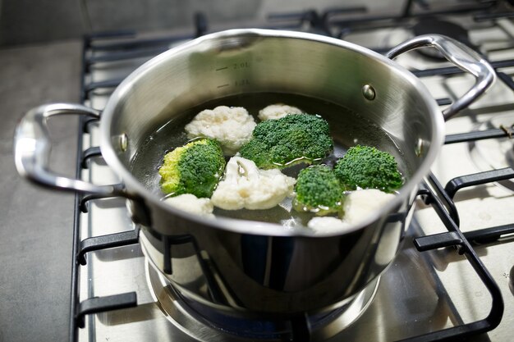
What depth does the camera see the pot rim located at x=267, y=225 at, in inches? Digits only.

14.2

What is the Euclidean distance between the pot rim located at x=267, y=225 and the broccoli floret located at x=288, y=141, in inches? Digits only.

5.9

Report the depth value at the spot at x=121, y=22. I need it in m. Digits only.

0.683

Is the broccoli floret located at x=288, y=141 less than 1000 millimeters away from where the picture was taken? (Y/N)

Y

